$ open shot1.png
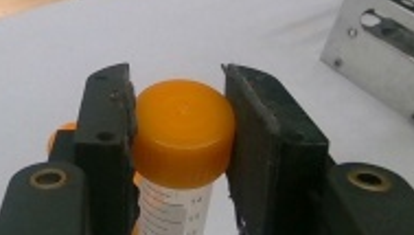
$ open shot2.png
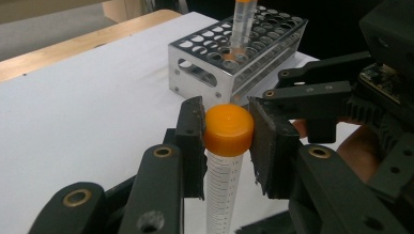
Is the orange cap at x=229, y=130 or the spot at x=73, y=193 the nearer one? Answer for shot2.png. the spot at x=73, y=193
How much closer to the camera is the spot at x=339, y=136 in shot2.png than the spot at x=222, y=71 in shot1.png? 3.0 inches
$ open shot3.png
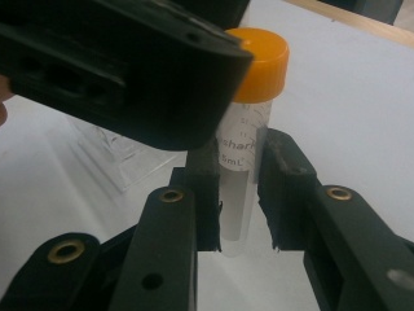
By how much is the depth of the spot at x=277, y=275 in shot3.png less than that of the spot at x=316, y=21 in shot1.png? 11.5 inches
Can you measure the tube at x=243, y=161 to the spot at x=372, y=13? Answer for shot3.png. 70.7 inches
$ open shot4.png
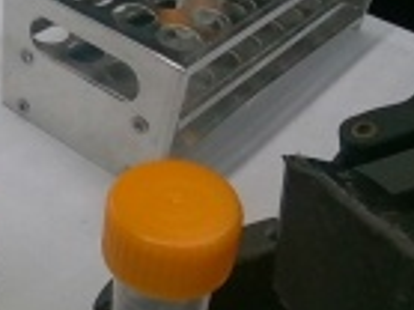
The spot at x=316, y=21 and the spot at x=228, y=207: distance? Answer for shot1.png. 9.4 inches
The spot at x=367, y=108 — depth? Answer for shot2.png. 5.0 inches
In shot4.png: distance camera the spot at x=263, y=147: 14.0 inches
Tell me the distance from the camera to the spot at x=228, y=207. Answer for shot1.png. 11.5 inches
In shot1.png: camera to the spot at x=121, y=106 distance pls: 3.5 inches
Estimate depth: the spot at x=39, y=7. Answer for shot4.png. 11.4 inches
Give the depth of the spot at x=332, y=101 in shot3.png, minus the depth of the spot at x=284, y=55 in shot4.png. -3.4 inches
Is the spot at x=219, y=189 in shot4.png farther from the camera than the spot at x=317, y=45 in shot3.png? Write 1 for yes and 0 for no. 0
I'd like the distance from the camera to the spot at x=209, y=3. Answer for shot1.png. 18.1 inches
